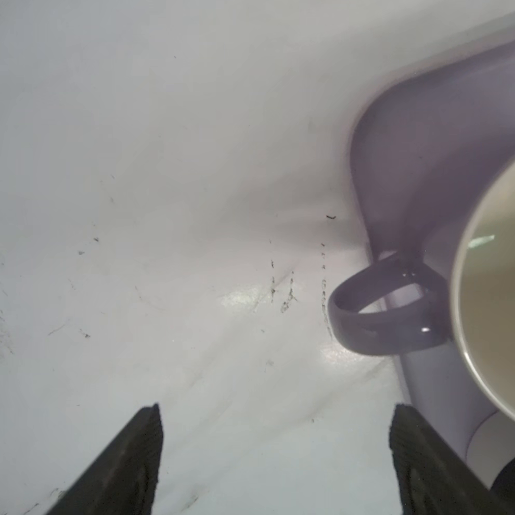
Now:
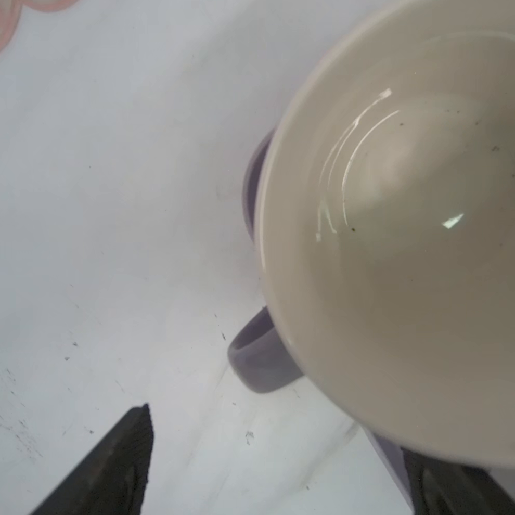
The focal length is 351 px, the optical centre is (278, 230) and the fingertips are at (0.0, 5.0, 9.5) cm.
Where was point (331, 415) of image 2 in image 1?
[358, 356]
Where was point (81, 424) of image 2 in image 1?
[76, 326]
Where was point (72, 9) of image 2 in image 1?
out of view
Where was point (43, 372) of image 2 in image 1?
[44, 263]
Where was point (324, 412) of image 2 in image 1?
[352, 352]
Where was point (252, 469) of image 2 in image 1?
[262, 396]
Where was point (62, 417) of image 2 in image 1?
[53, 316]
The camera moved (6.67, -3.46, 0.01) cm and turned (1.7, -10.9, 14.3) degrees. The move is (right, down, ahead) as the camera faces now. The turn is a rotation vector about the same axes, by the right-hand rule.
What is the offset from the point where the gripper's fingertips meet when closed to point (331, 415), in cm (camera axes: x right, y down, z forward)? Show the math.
Same point in image 1: (358, 356)
Lens distortion: small
Corrected for the turn = (358, 356) rotated by (-1.7, 10.9, -14.3) degrees = (467, 343)
Parallax in x = 467 - 331 = 136 px
Pixels from centre = 467 - 278 = 189 px
Depth = (focal length * move right - pixels from centre * move ahead) / parallax = (351 * 6.67 - 189 * 0.01) / 136 = (2341.17 - 1.89) / 136 = 2339.28 / 136 = 17.2 cm
Right of the camera ~ 2.6 cm
Down from the camera ~ 8.5 cm
From the fingertips = (right, down, depth) - fingertips = (2.6, 8.5, 17.2) - (0.0, 5.0, 9.5) = (2.6, 3.5, 7.7) cm
Between the fingers? no
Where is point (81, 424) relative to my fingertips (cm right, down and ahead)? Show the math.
Same point in image 1: (76, 326)
Lens distortion: small
Corrected for the turn = (76, 326) rotated by (-1.7, 10.9, -14.3) degrees = (183, 365)
Parallax in x = 183 - 81 = 102 px
Pixels from centre = 183 - 278 = -95 px
Depth = (focal length * move right - pixels from centre * move ahead) / parallax = (351 * 6.67 - (-95) * 0.01) / 102 = (2341.17 - (-0.95)) / 102 = 2342.12 / 102 = 23.0 cm
Right of the camera ~ -13.0 cm
Down from the camera ~ 12.0 cm
From the fingertips = (right, down, depth) - fingertips = (-13.0, 12.0, 23.0) - (0.0, 5.0, 9.5) = (-13.0, 7.0, 13.5) cm
Between the fingers? no
